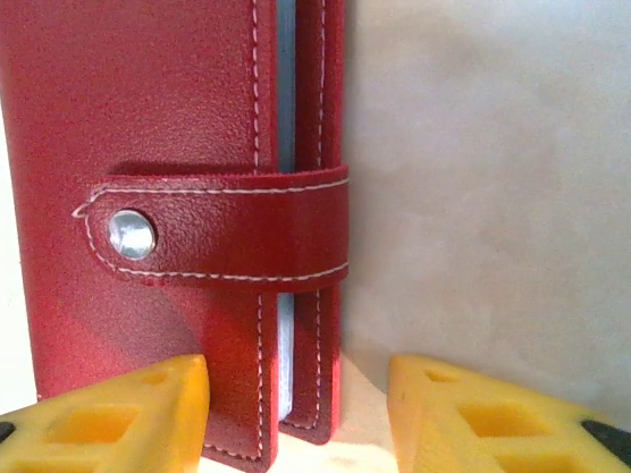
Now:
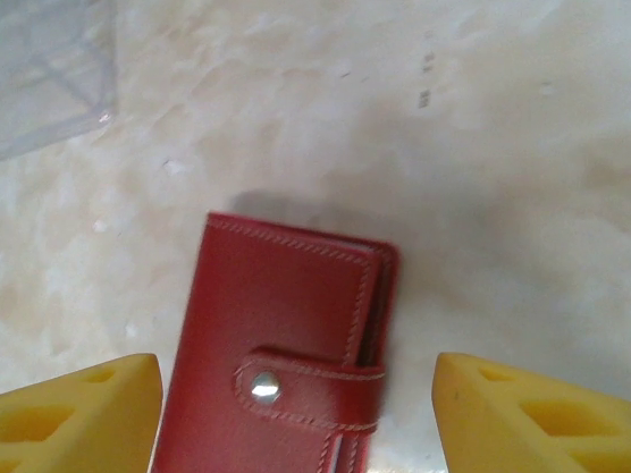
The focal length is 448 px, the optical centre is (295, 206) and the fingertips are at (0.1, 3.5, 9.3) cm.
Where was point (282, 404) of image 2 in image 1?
[167, 255]
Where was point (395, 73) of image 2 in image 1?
out of view
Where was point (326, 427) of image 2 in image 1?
[252, 282]
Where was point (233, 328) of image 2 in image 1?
[67, 143]
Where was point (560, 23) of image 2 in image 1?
out of view
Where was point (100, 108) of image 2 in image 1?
out of view
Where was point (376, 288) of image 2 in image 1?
[302, 20]
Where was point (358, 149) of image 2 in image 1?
out of view
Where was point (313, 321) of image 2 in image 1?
[192, 101]
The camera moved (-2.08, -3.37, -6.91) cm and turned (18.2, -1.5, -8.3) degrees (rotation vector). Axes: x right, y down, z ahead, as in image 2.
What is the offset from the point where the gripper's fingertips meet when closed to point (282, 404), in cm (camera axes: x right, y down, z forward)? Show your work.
Same point in image 1: (167, 255)
Lens distortion: small
Corrected for the turn = (167, 255) rotated by (-18.2, 1.5, 8.3) degrees = (152, 387)
Parallax in x = 152 − 282 = -130 px
Pixels from centre = 152 − 295 = -143 px
Depth = (focal length × move right − pixels from centre × move ahead) / parallax = (448 × (-2.08) − (-143) × (-6.91)) / (-130) = (-931.84 − 988.13) / (-130) = -1919.97 / (-130) = 14.8 cm
Right of the camera = (x − centre x) × depth / focal length = (282 − 295) × 14.8 / 448 = -0.4 cm
Down from the camera = (y − centre y) × depth / focal length = (404 − 206) × 14.8 / 448 = 6.5 cm
Offset = (right, down, depth) − fingertips = (-0.4, 6.5, 14.8) − (0.1, 3.5, 9.3) = (-0.5, 3.0, 5.5) cm
If I closed now, would that point be between the fingertips? no
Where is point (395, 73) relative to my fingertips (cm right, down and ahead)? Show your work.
Same point in image 1: out of view, so can't triangulate
Estimated depth ≈ 17.0 cm
Right of the camera = (x − centre x) × depth / focal length = (395 − 295) × 17.0 / 448 = 3.8 cm
Down from the camera = (y − centre y) × depth / focal length = (73 − 206) × 17.0 / 448 = -5.0 cm
Offset = (right, down, depth) − fingertips = (3.8, -5.0, 17.0) − (0.1, 3.5, 9.3) = (3.7, -8.5, 7.7) cm
If I closed now, would that point be between the fingertips? no
